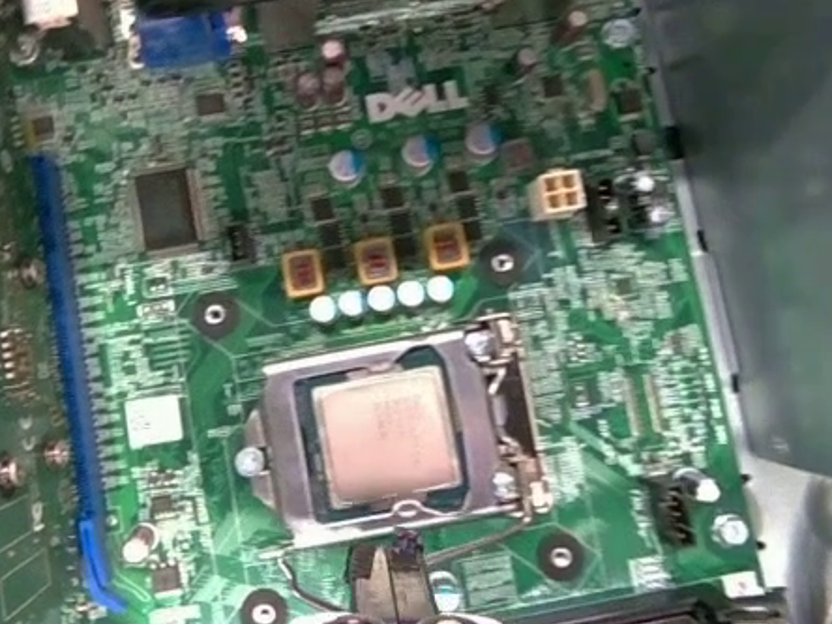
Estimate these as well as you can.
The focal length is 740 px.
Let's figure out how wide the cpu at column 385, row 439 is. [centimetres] ~3.2cm
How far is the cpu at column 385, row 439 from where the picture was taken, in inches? ~7.1in
